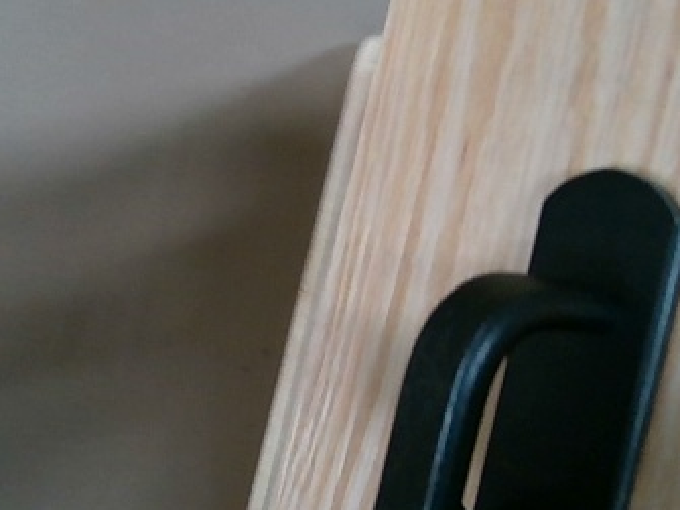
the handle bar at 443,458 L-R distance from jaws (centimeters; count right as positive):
4.7
